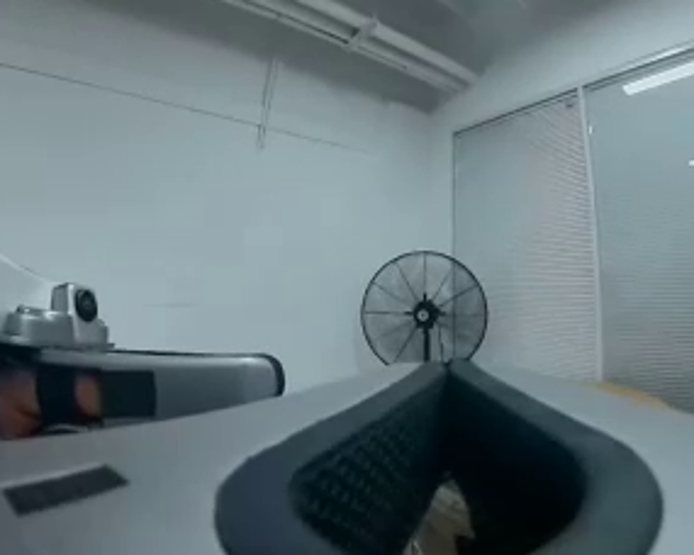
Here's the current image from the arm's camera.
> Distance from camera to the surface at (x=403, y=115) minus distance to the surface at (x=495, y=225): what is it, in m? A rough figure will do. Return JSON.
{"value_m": 0.4}
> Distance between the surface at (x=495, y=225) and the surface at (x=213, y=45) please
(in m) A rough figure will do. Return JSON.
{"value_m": 2.1}
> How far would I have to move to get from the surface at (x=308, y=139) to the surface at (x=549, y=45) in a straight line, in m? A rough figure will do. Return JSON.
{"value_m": 1.7}
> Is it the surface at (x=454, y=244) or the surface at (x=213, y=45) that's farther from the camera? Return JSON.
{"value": "surface at (x=454, y=244)"}
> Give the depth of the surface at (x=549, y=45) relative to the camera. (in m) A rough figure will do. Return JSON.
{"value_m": 1.8}
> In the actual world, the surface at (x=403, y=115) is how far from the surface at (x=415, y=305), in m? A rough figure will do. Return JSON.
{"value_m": 1.4}
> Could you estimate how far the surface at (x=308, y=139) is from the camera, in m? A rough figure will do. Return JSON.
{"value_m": 2.3}
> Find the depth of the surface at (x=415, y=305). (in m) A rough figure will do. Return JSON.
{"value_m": 2.3}
